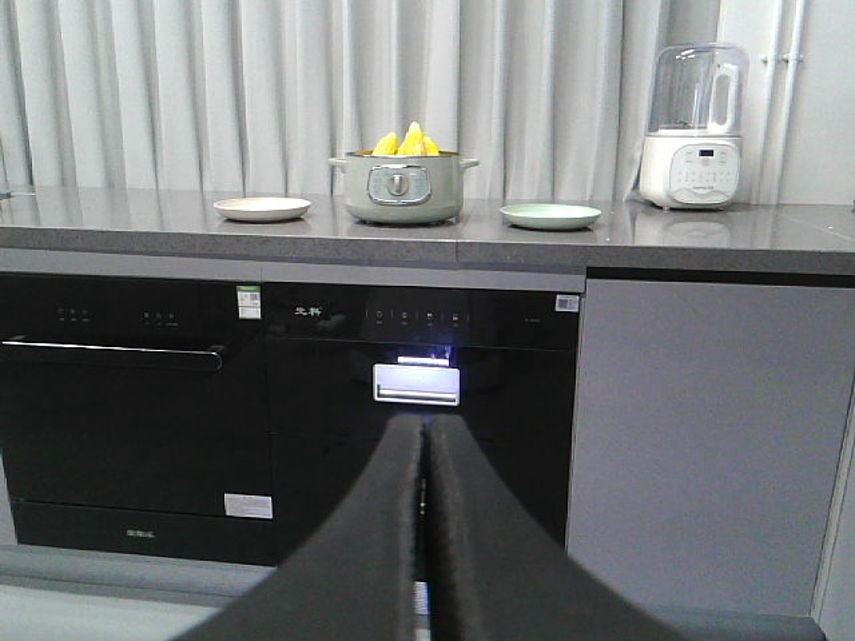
From this vantage point, how far off is the light green plate @ (551, 215)? Use a full sentence.
The camera is separated from the light green plate @ (551, 215) by 1.36 metres.

Please, the length of the white blender @ (694, 127)? Use a full sentence.
Lengthwise, the white blender @ (694, 127) comes in at around 0.37 metres.

Before I do anything, I need to know how wide the white blender @ (694, 127) is. Use a full sentence.
The white blender @ (694, 127) is approximately 0.21 metres in width.

distance camera the pale green pot @ (402, 187)
Use a full sentence.
From the lens, the pale green pot @ (402, 187) is about 1.23 metres away.

What's the depth of the white blender @ (694, 127) in this frame? Use a full sentence.
The z-distance from the camera to the white blender @ (694, 127) is 1.52 metres.

